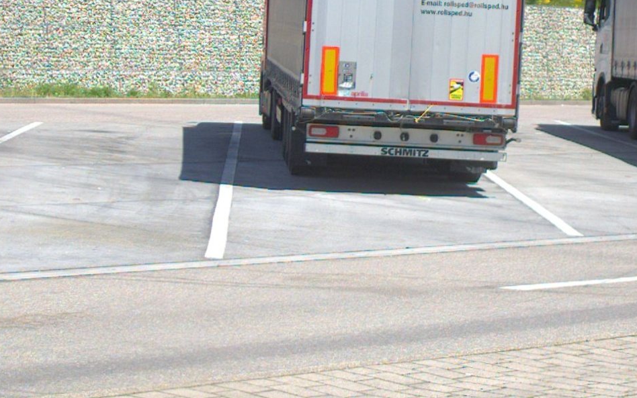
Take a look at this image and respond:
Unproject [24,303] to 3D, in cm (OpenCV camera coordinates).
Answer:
(-193, 68, 1508)

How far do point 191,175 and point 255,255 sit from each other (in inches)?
348

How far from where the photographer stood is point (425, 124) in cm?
3026

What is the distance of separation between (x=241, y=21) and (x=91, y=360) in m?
43.9

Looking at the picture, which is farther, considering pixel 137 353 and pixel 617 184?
pixel 617 184

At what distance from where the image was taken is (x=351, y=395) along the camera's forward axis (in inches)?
393

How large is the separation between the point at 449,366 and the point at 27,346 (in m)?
2.82

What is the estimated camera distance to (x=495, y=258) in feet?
64.7

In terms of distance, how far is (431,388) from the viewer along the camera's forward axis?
10.3 m

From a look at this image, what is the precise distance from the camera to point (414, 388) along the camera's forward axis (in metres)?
10.2

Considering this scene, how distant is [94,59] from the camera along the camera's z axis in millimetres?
52071

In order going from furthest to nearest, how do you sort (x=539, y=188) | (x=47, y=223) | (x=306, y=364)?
(x=539, y=188)
(x=47, y=223)
(x=306, y=364)

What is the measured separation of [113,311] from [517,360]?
4179mm

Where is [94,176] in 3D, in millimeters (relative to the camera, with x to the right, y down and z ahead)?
(-2659, -262, 27311)

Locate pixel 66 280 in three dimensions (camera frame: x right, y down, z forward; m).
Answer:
(-1.85, 0.60, 16.90)

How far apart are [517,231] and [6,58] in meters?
28.9

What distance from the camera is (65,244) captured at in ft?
64.1

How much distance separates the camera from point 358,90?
26.6 m

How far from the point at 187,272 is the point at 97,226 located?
3845mm

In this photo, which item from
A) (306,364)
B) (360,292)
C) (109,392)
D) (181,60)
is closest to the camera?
(109,392)

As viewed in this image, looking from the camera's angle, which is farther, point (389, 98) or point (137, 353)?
point (389, 98)

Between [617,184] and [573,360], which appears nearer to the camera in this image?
[573,360]

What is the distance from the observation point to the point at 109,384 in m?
10.9
